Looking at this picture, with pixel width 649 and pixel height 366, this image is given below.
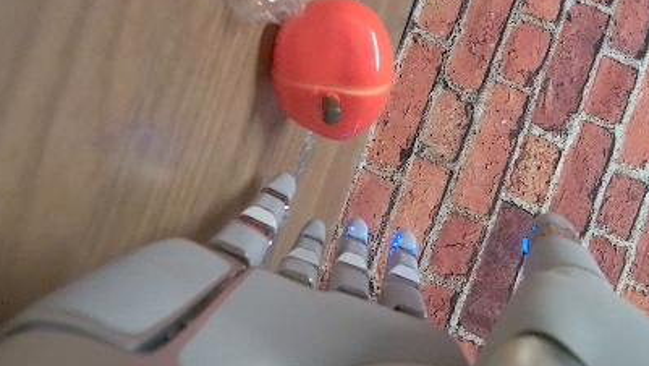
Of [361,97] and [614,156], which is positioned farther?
[614,156]

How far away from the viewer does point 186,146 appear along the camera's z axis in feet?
0.456

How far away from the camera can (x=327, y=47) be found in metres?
0.155

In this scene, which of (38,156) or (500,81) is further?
(500,81)

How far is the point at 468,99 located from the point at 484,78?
3.8 centimetres

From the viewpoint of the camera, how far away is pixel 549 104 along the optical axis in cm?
48.8

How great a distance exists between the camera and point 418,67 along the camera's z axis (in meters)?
0.525

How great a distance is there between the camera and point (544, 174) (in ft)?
1.575

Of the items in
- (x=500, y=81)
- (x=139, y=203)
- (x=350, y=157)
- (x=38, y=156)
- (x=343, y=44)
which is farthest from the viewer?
(x=500, y=81)

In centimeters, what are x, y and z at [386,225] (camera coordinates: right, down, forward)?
(9.2, 5.8, 51.2)

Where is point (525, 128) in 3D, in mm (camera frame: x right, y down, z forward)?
(295, -74, 491)

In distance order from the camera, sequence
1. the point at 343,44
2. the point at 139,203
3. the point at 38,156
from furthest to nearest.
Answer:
the point at 343,44, the point at 139,203, the point at 38,156

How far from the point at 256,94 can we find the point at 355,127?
0.047 m

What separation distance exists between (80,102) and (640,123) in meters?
0.640

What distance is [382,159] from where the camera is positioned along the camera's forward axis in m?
0.520

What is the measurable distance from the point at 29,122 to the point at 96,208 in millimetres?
30

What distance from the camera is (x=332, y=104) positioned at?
16.0 centimetres

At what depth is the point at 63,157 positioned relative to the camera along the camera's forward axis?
97mm

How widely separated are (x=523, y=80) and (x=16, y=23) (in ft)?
1.825

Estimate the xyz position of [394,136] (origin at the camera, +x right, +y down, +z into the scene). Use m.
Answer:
(0.105, -0.062, 0.521)

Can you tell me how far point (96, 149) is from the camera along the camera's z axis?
0.343 feet

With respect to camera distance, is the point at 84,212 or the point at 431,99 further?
the point at 431,99

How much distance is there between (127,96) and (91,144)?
0.049 feet
